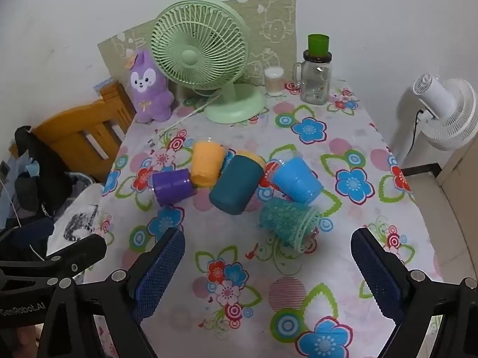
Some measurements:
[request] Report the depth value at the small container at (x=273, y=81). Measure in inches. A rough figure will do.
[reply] About 22 in.
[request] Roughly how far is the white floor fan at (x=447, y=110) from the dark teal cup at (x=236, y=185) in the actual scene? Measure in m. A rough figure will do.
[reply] About 0.72 m.
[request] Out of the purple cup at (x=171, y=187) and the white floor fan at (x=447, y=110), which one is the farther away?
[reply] The white floor fan.
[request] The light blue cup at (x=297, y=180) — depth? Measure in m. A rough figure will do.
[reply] About 0.35 m.
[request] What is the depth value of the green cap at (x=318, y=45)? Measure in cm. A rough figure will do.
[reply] About 43 cm.
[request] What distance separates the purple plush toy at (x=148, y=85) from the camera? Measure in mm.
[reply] About 498 mm.
